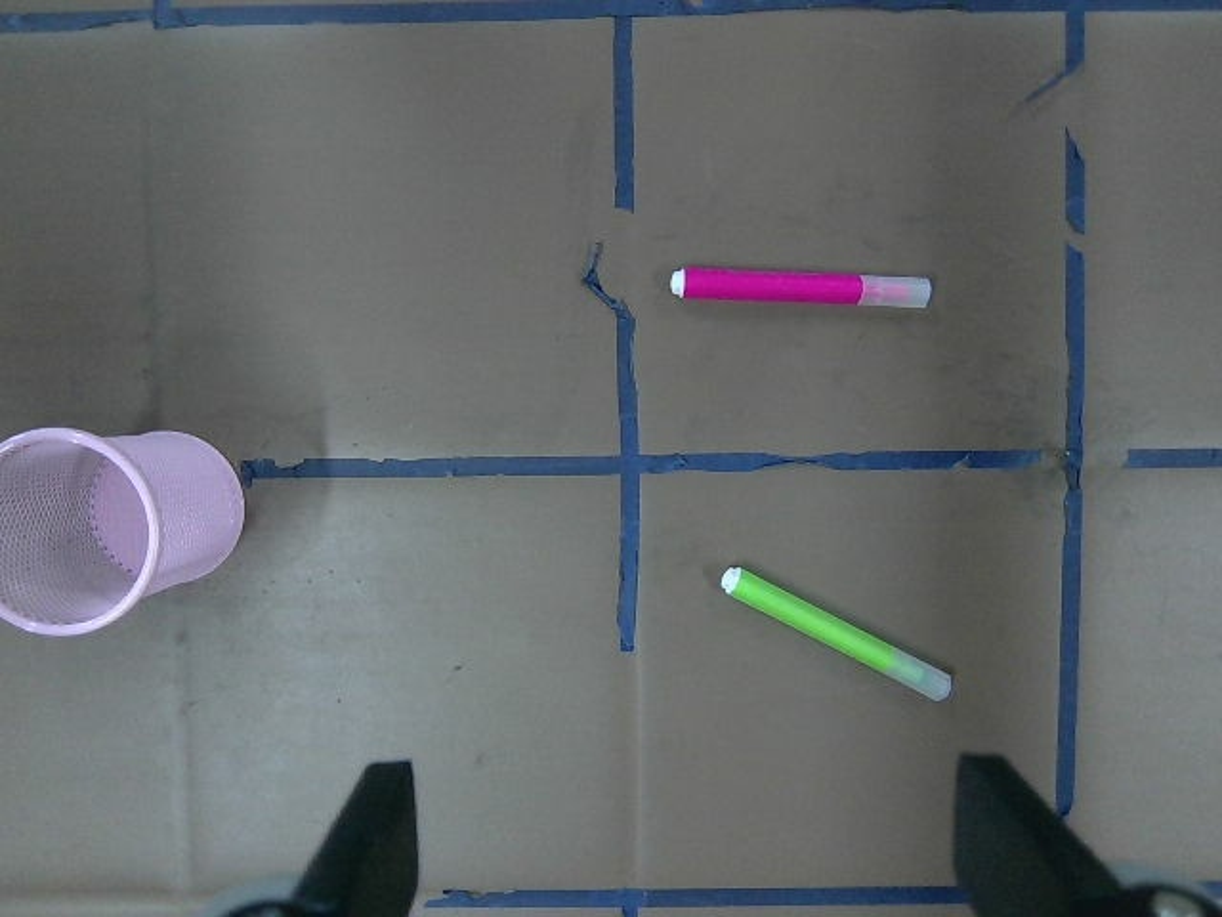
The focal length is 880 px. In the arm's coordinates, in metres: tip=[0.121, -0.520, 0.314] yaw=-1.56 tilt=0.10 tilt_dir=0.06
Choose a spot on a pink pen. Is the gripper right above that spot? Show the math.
Pink pen: pixel (690, 281)
Where the gripper would land: (643, 571)
Offset right in the picture ≈ 0.027 m
Offset up in the picture ≈ 0.152 m
Picture right, in the arm's axes = (cos(yaw), sin(yaw)) = (cos(-1.56), sin(-1.56)) = (0.011, -1.000)
Picture up, in the arm's axes = (-sin(yaw), cos(yaw)) = (1.000, 0.011)
Move = offset right × picture right + offset up × picture up = 0.027 × (0.011, -1.000) + 0.152 × (1.000, 0.011) = (0.152, -0.025) m
Goal = tip + move = (0.121, -0.520) + (0.152, -0.025) = (0.273, -0.545) m
Distance to move = √(0.152² + (-0.025)²) = 0.154 m
Lined up (within 0.02 m)? 0.154 ≥ 0.02, so no
